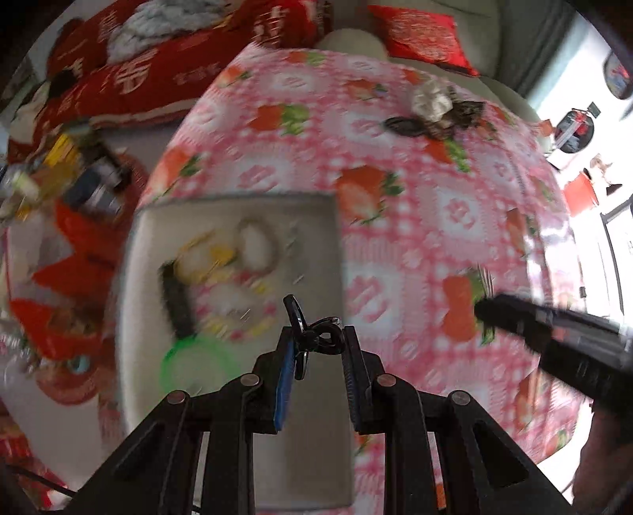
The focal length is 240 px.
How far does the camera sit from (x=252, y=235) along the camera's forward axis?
9.24 inches

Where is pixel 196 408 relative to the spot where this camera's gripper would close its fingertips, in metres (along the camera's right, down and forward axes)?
(-0.039, 0.010, -0.068)

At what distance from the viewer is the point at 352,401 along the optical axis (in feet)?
0.232

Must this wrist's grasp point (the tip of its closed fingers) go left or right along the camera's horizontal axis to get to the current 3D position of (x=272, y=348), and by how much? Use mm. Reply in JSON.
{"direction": "left", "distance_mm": 41}

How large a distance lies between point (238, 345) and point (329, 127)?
11.79 inches

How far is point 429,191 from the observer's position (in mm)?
280

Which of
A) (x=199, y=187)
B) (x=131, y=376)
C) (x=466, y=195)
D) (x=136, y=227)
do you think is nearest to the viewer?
(x=131, y=376)

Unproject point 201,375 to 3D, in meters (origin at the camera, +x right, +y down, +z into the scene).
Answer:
(-0.108, 0.097, 0.191)

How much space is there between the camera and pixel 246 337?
0.673ft

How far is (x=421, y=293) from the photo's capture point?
9.37 inches

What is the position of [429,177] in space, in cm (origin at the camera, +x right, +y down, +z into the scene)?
(14.9, -12.6, 28.8)

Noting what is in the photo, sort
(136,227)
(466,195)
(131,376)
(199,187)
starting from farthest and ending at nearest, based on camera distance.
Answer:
1. (466,195)
2. (199,187)
3. (136,227)
4. (131,376)

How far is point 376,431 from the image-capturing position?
0.061 meters

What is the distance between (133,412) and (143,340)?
0.079m

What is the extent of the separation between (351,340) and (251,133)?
0.309 meters

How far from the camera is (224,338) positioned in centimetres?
20.3

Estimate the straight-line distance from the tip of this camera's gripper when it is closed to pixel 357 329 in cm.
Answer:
10.1

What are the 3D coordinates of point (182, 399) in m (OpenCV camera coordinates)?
(-0.043, 0.040, 0.060)

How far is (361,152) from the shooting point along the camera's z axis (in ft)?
0.953

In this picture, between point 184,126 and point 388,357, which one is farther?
point 184,126

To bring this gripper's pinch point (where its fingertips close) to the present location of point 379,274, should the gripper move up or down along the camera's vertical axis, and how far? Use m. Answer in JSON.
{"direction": "up", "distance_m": 0.031}

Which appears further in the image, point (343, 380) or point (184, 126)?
point (184, 126)

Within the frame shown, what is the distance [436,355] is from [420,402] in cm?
18.9

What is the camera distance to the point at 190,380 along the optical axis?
0.188 metres

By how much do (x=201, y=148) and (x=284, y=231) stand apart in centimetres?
18.8

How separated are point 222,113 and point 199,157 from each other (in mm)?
100
